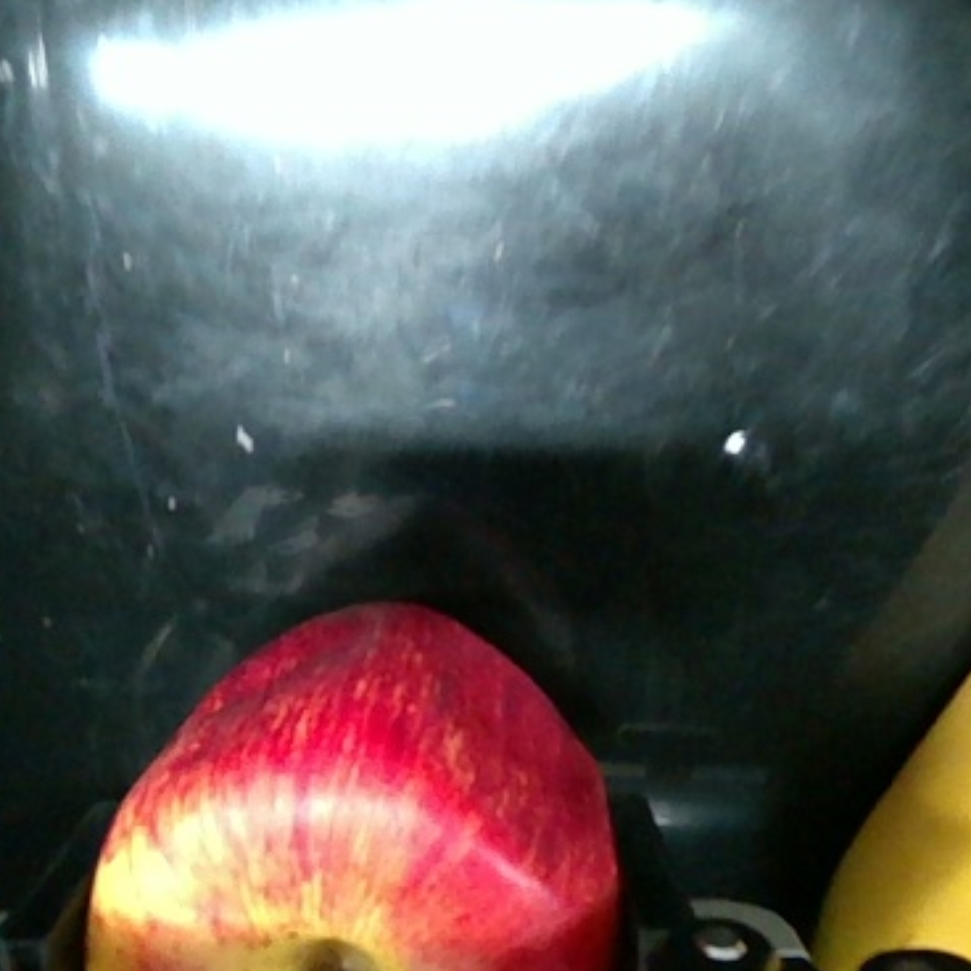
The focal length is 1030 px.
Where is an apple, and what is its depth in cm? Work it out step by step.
Pixel: (362, 853)
Edges: (106, 840), (616, 840)
Size in pixels = 616 − 106 = 510 px
Real size ≈ 6.5 cm
Depth = focal length × real size / size in pixels = 1030 × 6.5 / 510 = 13.1 cm
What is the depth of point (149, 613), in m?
0.181
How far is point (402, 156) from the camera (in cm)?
16.5
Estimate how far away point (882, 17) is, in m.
0.157
